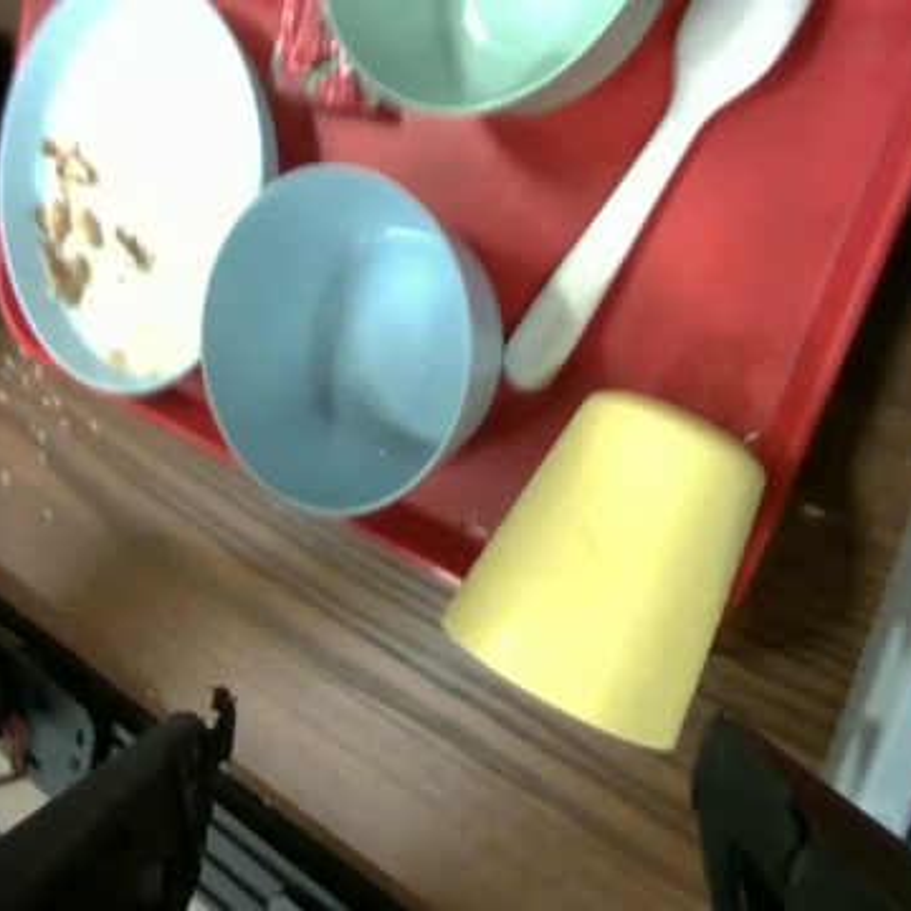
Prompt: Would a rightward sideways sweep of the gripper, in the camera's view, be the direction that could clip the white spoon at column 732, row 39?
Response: Yes.

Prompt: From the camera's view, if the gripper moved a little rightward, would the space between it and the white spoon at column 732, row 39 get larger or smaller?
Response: Smaller.

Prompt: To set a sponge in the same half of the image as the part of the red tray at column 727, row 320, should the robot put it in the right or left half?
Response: Right.

